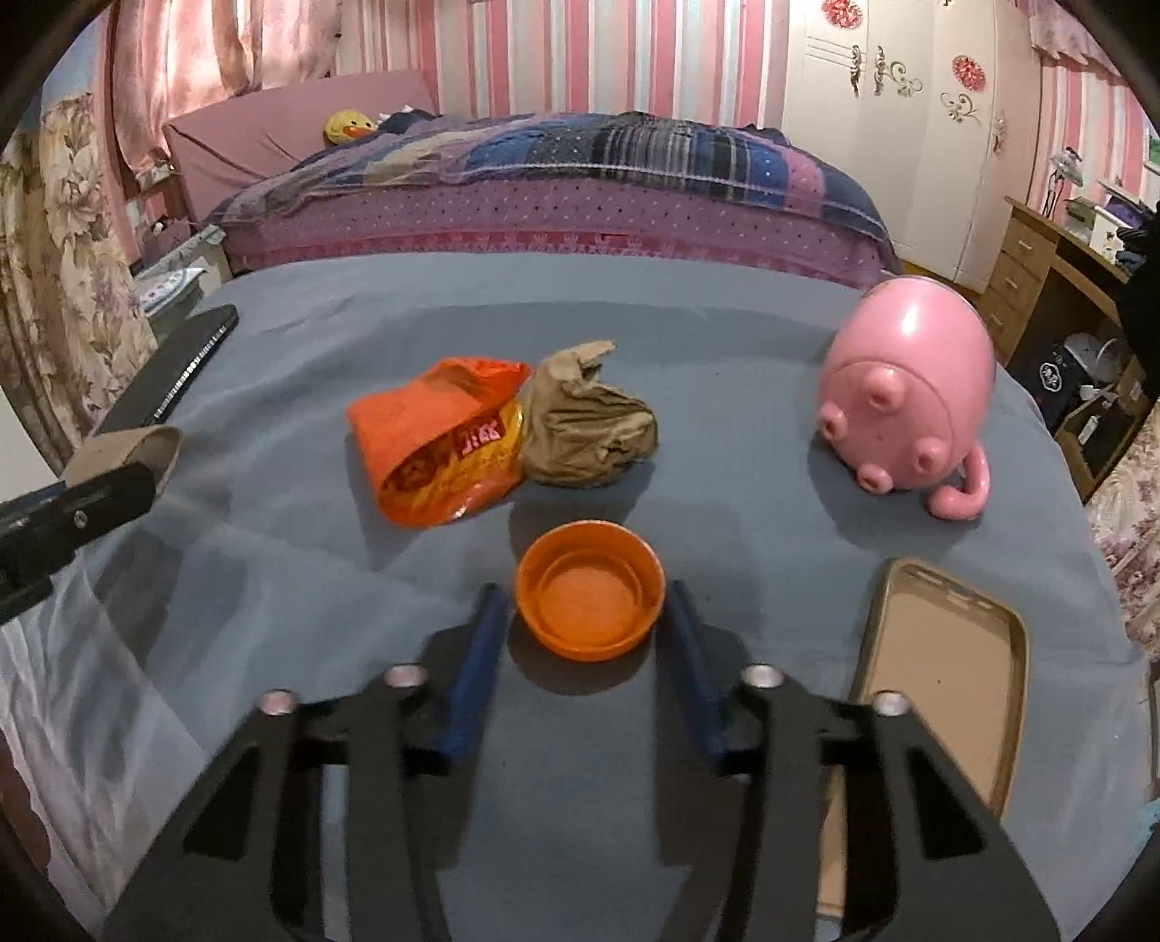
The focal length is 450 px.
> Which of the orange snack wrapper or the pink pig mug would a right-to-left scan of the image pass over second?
the orange snack wrapper
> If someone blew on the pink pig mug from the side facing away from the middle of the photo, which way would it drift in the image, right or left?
left
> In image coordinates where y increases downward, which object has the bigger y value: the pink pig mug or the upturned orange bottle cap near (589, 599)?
the upturned orange bottle cap
